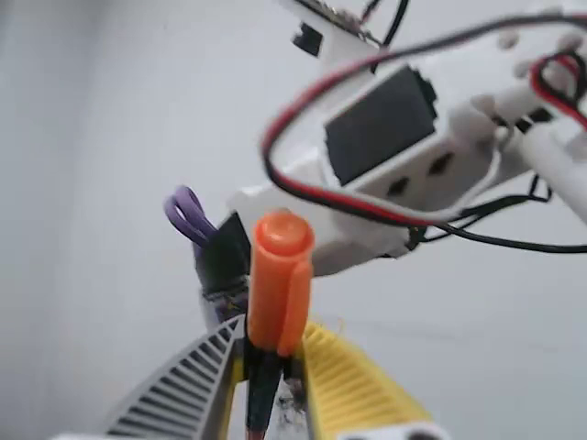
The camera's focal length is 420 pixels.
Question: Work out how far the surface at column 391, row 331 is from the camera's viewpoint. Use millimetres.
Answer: Around 703 millimetres.

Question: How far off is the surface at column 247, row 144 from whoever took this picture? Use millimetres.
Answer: That's 1010 millimetres.

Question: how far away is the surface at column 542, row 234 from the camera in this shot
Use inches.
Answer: Looks like 23.1 inches.

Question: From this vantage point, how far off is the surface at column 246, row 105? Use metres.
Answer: Roughly 1.027 metres from the viewpoint.

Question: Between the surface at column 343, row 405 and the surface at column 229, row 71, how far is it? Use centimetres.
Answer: Close to 108.6 centimetres.

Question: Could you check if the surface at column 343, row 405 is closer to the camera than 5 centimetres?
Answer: no

